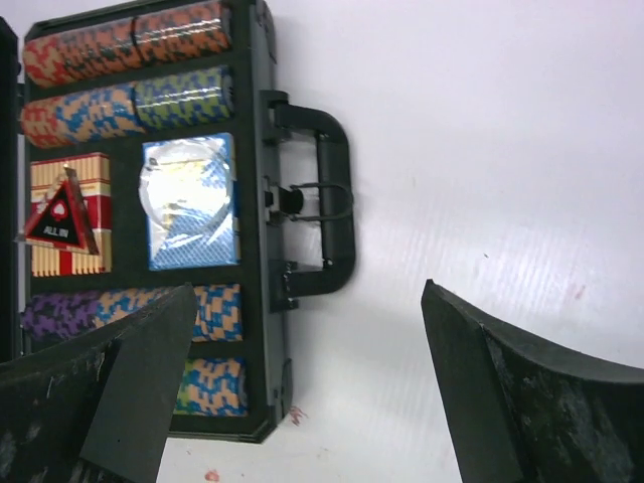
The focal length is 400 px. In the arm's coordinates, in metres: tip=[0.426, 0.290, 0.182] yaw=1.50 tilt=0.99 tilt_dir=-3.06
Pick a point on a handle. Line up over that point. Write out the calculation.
Handle: pixel (292, 118)
Going straight down, the gripper lands at: (365, 290)
Offset right in the picture: about -0.045 m
Offset up in the picture: about 0.125 m
Picture right, in the arm's axes = (cos(yaw), sin(yaw)) = (cos(1.50), sin(1.50)) = (0.071, 0.997)
Picture up, in the arm's axes = (-sin(yaw), cos(yaw)) = (-0.997, 0.071)
Move = offset right * picture right + offset up * picture up = -0.045 * (0.071, 0.997) + 0.125 * (-0.997, 0.071) = (-0.128, -0.036) m
Goal = tip + move = (0.426, 0.290) + (-0.128, -0.036) = (0.298, 0.254) m
Distance to move = sqrt((-0.128)^2 + (-0.036)^2) = 0.133 m
Lined up already (within 0.02 m)? 0.133 >= 0.02, so no
